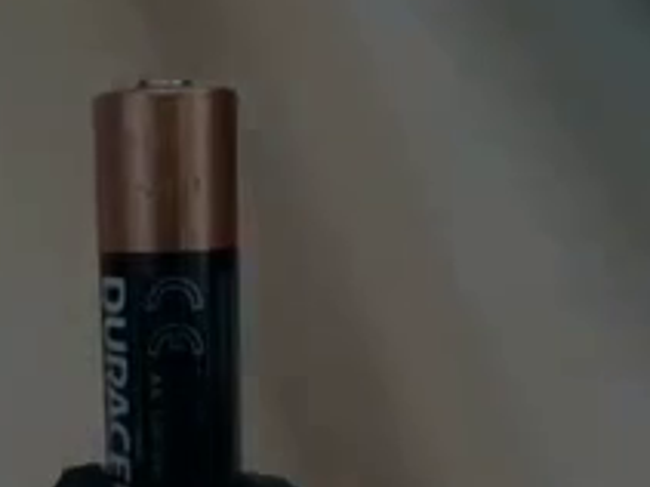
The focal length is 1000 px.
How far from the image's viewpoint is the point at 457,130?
0.27 m

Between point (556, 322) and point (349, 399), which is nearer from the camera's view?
point (349, 399)

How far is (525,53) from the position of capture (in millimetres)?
287

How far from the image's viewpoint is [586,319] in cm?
24.4

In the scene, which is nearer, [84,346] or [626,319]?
[84,346]

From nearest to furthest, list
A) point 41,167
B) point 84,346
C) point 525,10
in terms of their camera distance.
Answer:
point 84,346
point 41,167
point 525,10

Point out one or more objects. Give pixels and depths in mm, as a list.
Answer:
- black battery [161, 312]: 94 mm

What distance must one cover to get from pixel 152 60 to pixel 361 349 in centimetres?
9.1

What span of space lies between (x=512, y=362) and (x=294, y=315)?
48 mm

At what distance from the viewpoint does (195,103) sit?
96mm

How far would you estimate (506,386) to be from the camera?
8.96 inches

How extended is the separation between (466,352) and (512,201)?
0.149ft

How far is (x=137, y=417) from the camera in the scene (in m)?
0.09

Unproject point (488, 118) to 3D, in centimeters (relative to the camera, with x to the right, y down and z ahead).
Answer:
(3.8, -3.0, 27.1)

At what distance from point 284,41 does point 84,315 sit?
0.321ft

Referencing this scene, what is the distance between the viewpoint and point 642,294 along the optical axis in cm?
25.2

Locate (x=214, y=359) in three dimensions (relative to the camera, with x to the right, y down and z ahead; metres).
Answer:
(-0.011, 0.011, 0.096)

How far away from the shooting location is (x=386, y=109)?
0.26 m
